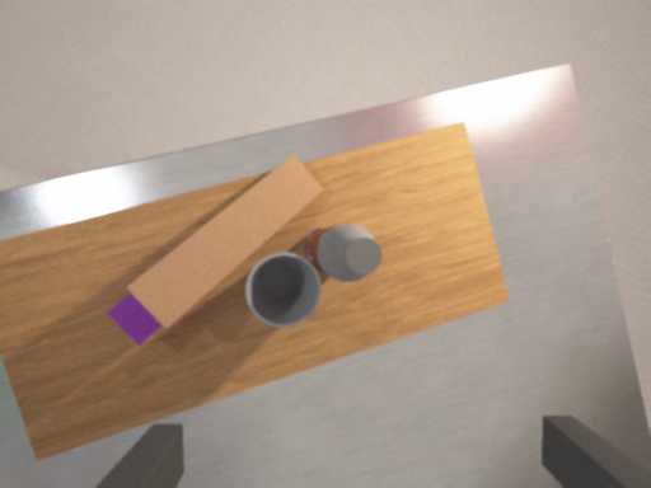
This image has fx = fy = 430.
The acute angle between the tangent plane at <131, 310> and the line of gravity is 90 degrees.
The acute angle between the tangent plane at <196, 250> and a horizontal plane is 18 degrees.
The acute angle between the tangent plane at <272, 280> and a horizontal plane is 0 degrees.
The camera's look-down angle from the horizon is 80 degrees.
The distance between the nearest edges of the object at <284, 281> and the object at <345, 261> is 0.6 centimetres.
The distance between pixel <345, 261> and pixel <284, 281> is 17.0 centimetres.
